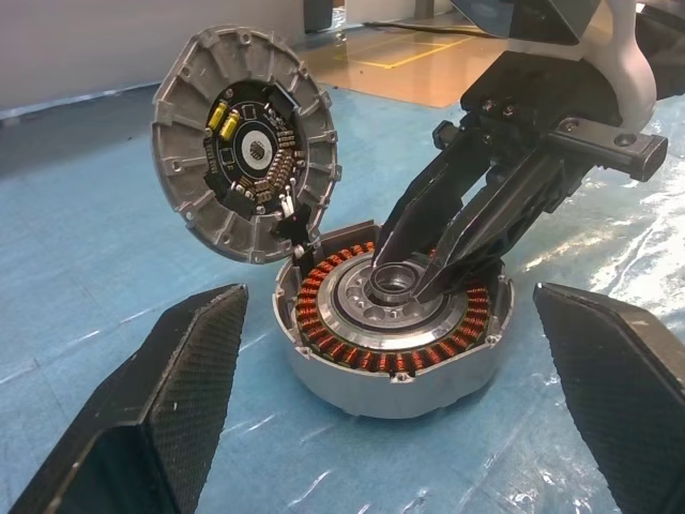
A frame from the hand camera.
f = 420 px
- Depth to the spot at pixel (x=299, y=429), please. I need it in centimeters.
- 16.3 centimeters.
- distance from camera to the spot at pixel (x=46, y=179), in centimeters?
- 36.9 centimeters.
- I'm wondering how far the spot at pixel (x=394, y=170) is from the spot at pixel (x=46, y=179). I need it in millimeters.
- 310 millimeters.
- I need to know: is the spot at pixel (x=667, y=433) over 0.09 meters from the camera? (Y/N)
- N.
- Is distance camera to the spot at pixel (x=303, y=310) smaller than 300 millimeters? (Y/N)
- Y.
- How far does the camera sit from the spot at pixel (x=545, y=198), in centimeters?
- 16.2 centimeters.
